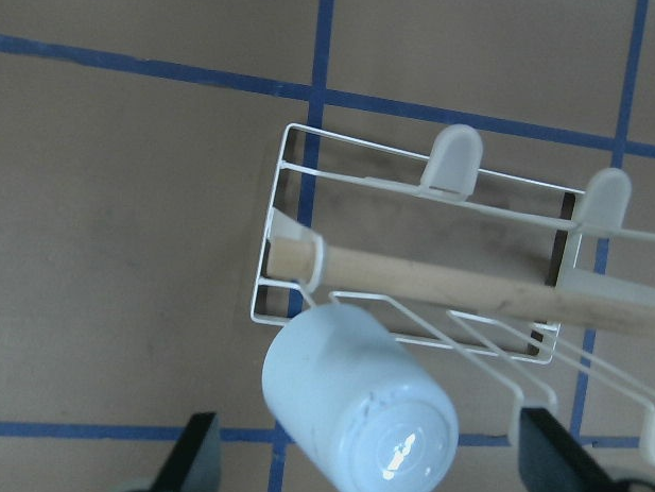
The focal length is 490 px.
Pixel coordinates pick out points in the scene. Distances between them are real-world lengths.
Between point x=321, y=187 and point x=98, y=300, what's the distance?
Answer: 16.2 cm
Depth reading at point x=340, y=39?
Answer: 32.7 cm
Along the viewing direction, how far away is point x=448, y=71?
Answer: 34.4 cm
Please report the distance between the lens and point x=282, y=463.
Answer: 35.5 cm
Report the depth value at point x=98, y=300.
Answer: 31.7 cm
